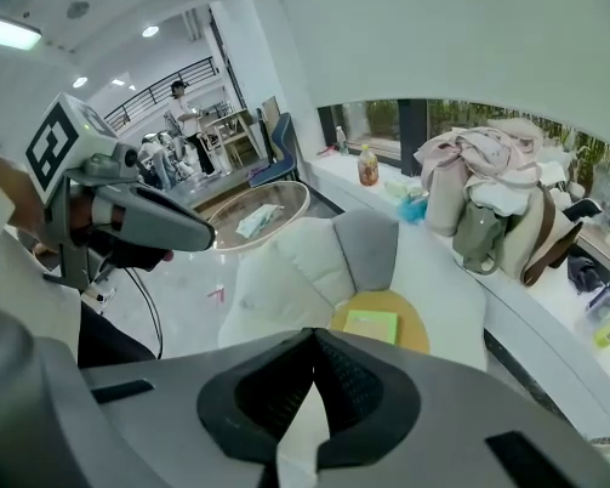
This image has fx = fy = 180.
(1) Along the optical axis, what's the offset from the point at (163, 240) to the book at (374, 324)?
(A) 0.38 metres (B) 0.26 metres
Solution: A
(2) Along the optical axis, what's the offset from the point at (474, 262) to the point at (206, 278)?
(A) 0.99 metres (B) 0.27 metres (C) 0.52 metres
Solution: A
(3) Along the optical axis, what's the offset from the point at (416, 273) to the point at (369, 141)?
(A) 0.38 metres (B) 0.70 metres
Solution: B
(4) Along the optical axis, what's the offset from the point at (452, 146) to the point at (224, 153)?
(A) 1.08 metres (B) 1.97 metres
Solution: B
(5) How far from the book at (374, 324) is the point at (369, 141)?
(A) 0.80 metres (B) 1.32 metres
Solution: B
